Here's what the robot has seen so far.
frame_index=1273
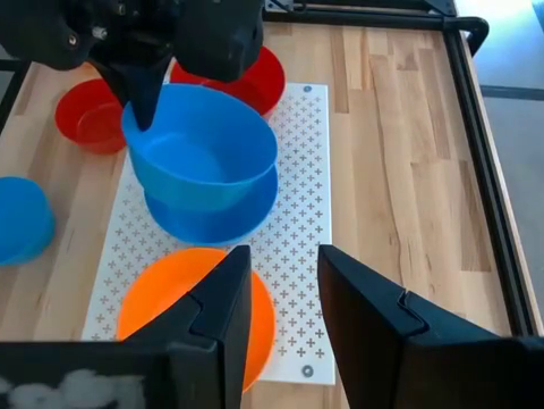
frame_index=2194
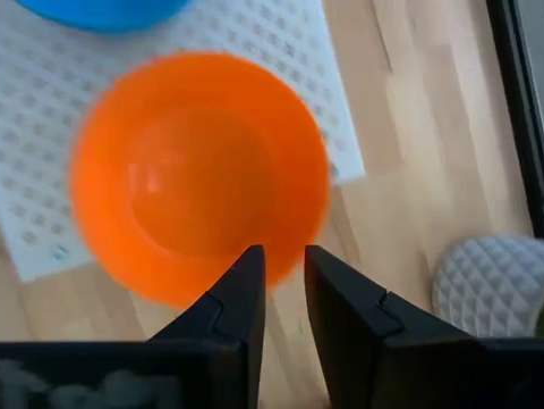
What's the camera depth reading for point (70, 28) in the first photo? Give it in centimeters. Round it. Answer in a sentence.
From where the picture was taken, point (70, 28) in the first photo is about 17cm away.
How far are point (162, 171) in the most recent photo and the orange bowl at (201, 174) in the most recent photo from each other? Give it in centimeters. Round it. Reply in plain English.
Straight-line distance, point (162, 171) in the most recent photo to the orange bowl at (201, 174) in the most recent photo: 2cm.
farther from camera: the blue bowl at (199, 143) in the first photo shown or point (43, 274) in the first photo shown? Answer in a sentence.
Ranking the blue bowl at (199, 143) in the first photo shown and point (43, 274) in the first photo shown by depth, the farther comes out as point (43, 274) in the first photo shown.
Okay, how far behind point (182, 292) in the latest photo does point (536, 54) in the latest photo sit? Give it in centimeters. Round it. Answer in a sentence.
Along the optical axis, point (536, 54) in the latest photo is offset behind point (182, 292) in the latest photo by 23cm.
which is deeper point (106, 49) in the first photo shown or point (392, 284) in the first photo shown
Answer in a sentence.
Depth comparison of point (106, 49) in the first photo shown and point (392, 284) in the first photo shown: the farther is point (106, 49) in the first photo shown.
